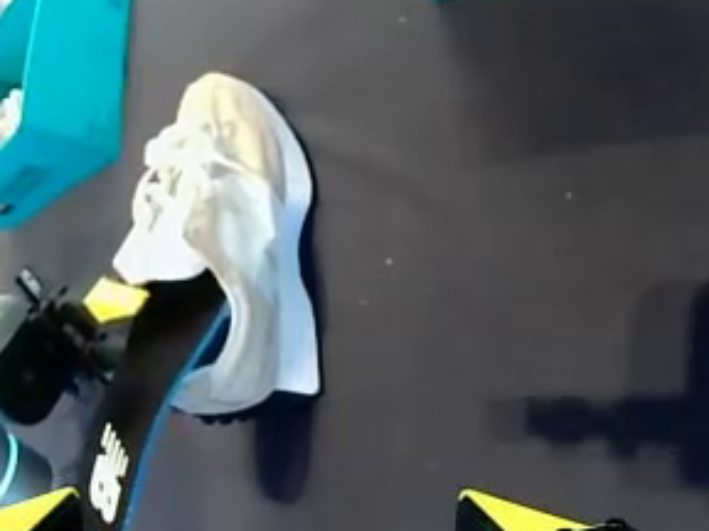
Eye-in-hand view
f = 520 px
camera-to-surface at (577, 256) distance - 0.296 m
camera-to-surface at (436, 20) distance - 0.363 m
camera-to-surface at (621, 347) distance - 0.274 m
